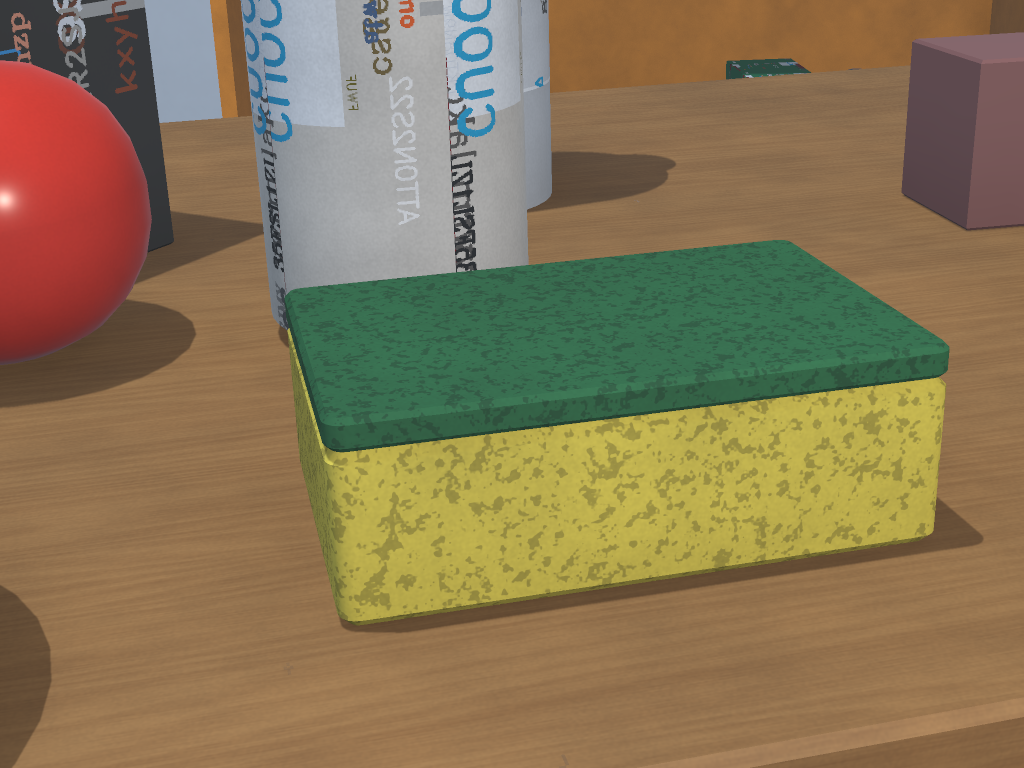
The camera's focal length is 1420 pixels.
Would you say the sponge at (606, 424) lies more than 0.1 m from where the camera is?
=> yes
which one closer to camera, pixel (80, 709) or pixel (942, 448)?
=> It's pixel (80, 709).
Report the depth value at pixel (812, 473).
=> I'd say 0.248 m.
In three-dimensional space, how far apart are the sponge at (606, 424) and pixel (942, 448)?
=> It's about 0.097 m.
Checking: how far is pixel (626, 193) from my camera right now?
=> It's about 0.503 m away.
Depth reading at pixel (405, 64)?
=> I'd estimate 0.324 m.
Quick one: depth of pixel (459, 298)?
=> Pixel (459, 298) sits about 0.278 m away.
